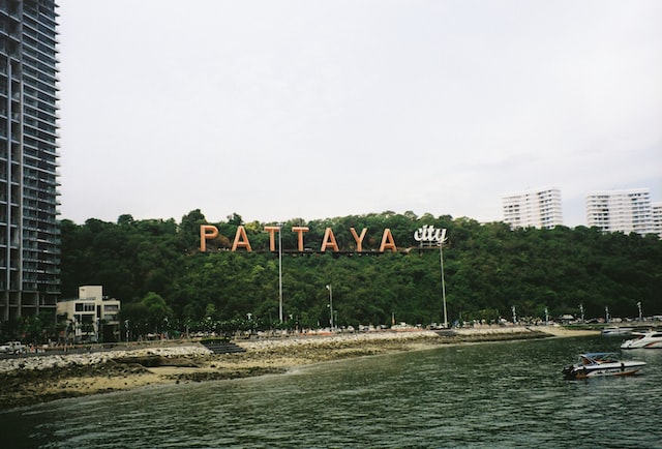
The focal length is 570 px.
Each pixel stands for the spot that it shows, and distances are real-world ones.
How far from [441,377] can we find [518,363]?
14.2 meters

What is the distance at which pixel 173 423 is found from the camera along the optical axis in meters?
33.6

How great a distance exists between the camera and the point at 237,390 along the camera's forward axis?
46938 mm

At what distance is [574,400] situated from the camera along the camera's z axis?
122 ft

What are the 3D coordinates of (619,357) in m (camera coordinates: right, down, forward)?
(31.95, 14.74, 63.09)

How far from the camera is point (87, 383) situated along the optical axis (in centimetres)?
5100

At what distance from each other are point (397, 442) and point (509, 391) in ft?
57.9

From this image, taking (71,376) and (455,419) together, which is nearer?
(455,419)

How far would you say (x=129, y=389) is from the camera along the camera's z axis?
4938 centimetres

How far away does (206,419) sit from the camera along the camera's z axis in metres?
34.6

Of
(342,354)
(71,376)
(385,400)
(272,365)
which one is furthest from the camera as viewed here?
(342,354)

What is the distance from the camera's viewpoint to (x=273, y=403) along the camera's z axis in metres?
39.3

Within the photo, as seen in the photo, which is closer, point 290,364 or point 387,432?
point 387,432

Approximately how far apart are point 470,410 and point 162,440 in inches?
719

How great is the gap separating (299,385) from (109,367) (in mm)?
21973

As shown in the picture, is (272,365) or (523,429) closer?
(523,429)

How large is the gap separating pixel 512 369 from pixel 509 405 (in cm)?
2074

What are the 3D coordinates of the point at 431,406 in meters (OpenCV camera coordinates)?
(6.58, 11.84, 37.09)

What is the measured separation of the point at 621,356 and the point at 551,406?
35559mm

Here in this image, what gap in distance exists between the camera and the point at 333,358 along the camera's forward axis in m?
76.2

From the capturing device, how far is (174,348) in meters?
72.4

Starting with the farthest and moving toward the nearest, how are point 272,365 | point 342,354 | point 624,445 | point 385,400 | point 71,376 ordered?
1. point 342,354
2. point 272,365
3. point 71,376
4. point 385,400
5. point 624,445

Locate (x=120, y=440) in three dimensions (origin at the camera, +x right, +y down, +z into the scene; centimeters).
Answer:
(-1106, 1134, 2991)
